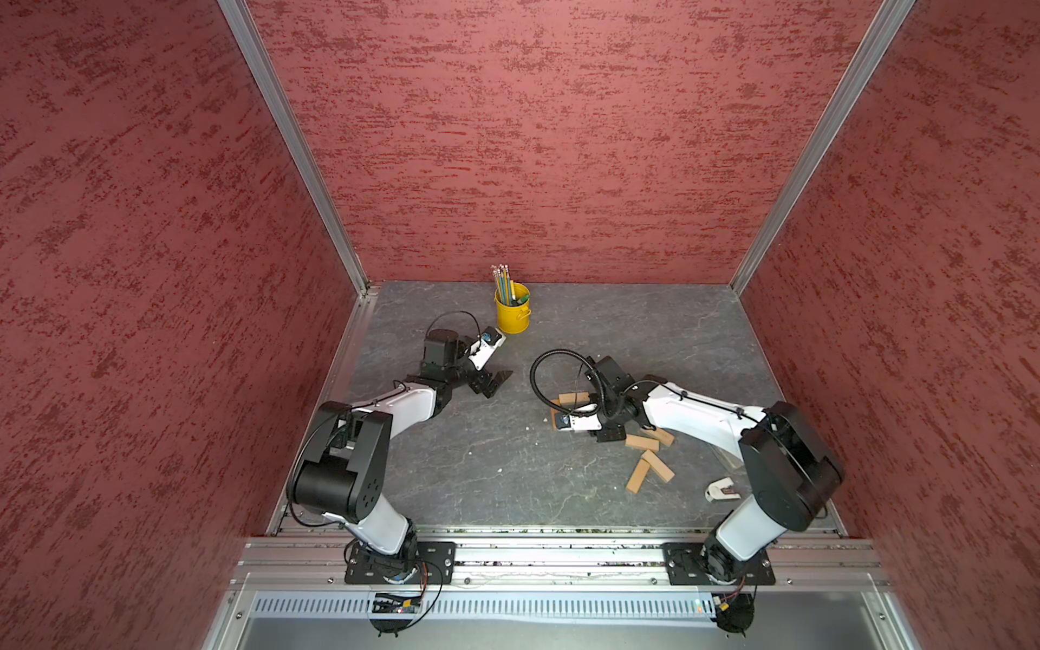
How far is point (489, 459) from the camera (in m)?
0.895
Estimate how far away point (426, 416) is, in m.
0.673
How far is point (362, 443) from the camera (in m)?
0.476
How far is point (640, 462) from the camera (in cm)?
87.3
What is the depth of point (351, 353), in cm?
111.8
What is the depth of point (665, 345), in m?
1.102
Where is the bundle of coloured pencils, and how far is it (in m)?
(505, 286), 1.043 m
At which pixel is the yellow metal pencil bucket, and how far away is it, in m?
(514, 319), 1.069 m
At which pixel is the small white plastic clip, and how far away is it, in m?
(716, 490), 0.827 m
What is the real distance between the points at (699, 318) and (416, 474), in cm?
87.9
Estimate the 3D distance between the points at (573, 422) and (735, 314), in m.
0.687
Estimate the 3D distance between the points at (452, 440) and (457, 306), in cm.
42.1
